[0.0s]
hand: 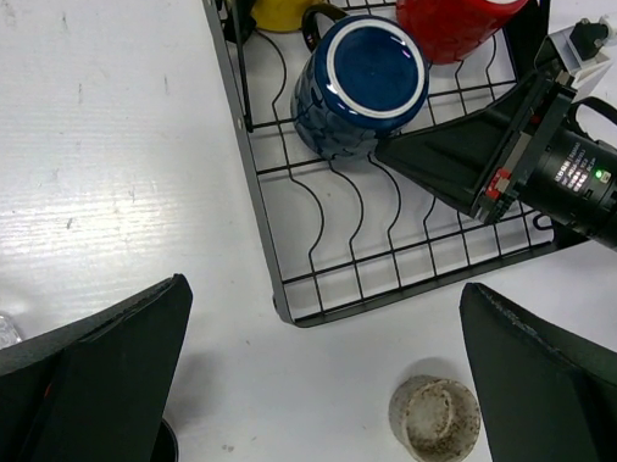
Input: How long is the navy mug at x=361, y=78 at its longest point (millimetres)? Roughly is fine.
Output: 114 millimetres
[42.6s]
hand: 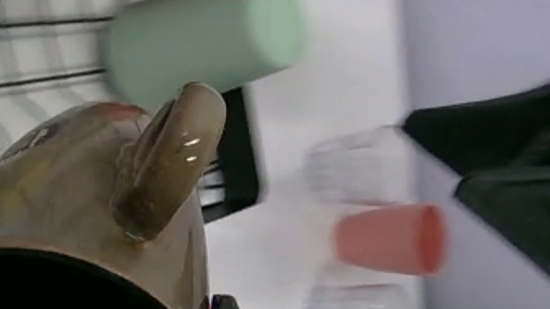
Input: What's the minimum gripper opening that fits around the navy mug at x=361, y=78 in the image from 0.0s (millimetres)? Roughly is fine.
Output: 78 millimetres
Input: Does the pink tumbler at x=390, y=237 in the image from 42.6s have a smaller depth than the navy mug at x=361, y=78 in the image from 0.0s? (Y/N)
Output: N
